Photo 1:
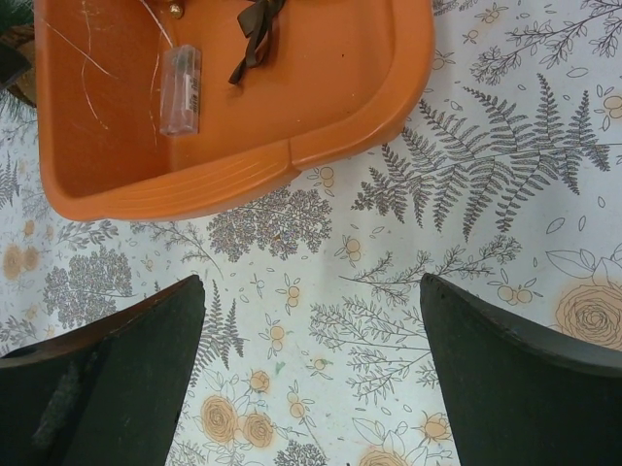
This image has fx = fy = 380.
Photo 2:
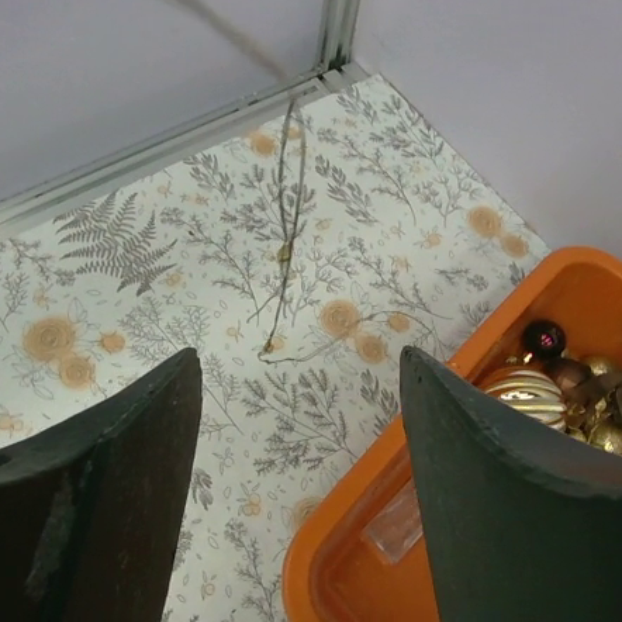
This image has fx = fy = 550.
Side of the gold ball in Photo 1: left.
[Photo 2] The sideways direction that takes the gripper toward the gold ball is right.
